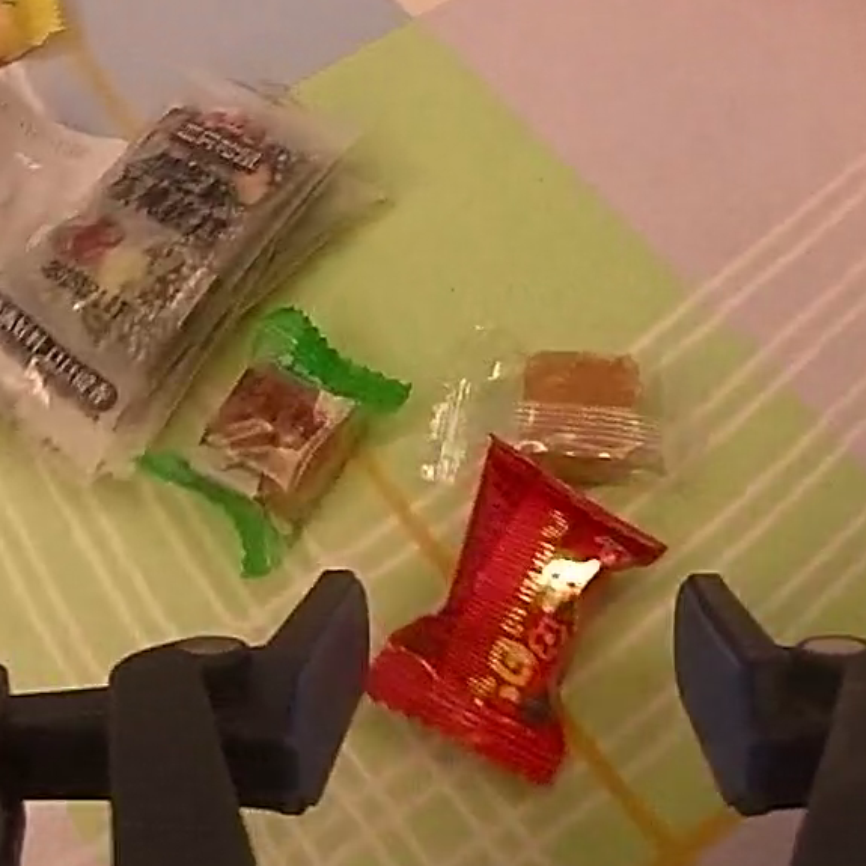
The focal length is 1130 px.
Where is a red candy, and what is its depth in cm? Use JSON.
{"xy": [515, 628], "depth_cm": 16.4}
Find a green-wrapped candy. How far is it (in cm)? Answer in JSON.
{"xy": [276, 431], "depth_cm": 18.5}
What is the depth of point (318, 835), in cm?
16.2
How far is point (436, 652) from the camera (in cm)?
16.8
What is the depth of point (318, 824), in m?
0.163
